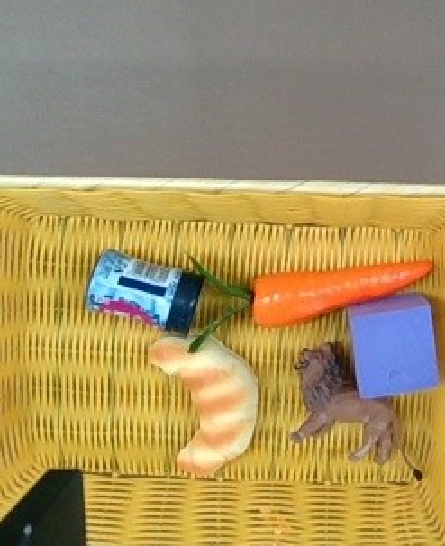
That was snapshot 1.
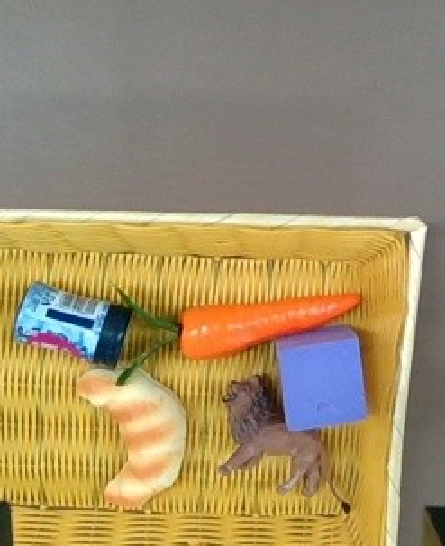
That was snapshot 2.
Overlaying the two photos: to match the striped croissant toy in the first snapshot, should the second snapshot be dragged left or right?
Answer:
right
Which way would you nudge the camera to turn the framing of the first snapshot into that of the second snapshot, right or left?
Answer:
right
